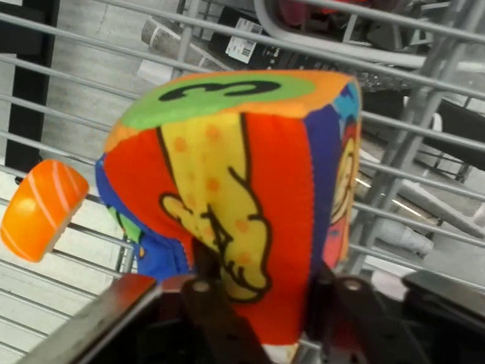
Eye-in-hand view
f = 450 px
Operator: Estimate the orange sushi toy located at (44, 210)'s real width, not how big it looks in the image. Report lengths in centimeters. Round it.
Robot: Approximately 3 centimeters.
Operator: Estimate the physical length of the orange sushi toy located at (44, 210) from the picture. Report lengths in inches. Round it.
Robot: 2 inches, roughly.
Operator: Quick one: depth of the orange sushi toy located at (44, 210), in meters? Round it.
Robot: I'd say 0.23 meters.
